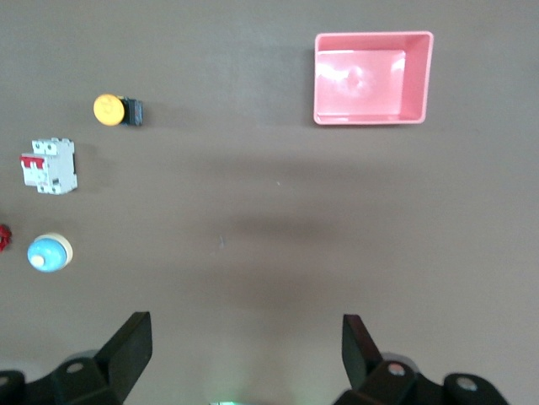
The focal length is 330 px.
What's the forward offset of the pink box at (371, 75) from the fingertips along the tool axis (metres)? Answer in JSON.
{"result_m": 0.332}
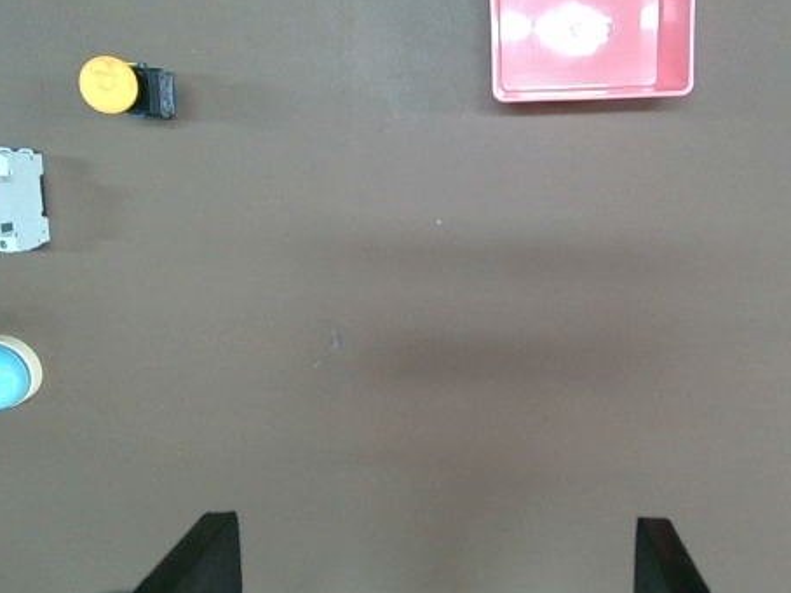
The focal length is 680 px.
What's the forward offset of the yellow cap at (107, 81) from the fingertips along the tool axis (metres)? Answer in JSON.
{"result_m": 0.326}
